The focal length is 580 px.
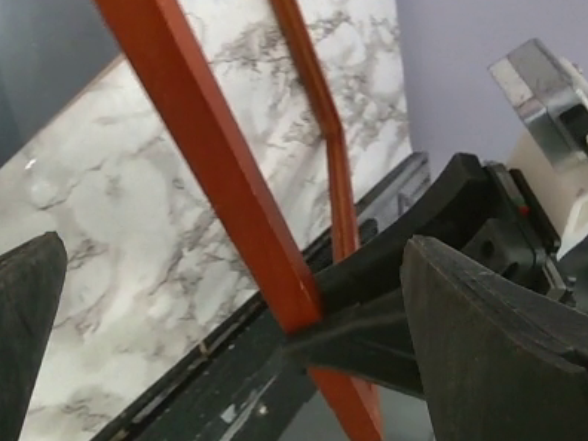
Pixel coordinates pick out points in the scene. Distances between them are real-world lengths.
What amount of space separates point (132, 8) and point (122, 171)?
0.201 metres

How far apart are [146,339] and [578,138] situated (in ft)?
0.962

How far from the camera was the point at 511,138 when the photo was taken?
0.798 metres

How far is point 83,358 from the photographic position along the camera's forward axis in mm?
351

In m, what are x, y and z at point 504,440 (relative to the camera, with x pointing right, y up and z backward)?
(0.032, -0.034, -0.094)

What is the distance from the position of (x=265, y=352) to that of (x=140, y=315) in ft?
0.549

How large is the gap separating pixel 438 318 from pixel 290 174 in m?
0.432

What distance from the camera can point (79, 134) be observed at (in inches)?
13.17

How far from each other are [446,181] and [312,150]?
12.59 inches

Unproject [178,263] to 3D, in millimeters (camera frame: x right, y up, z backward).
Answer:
(-83, -31, -420)

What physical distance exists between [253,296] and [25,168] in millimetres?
248

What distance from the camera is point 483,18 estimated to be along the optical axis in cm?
74.7

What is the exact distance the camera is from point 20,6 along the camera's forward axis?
29.0 cm

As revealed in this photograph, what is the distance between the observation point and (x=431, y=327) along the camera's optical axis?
0.128m

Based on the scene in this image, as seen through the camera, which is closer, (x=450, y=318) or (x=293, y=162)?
(x=450, y=318)

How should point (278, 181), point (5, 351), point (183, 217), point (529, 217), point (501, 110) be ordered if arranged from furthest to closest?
point (501, 110)
point (278, 181)
point (183, 217)
point (529, 217)
point (5, 351)

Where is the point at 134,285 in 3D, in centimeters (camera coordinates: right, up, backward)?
(-10.6, -4.3, -38.2)

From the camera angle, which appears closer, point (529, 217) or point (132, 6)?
point (132, 6)

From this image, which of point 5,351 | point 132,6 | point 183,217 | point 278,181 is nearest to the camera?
point 5,351

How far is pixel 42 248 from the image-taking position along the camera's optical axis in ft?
0.436

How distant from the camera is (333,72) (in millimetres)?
614

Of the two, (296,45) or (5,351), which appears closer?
(5,351)

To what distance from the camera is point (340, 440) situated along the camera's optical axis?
0.667 metres
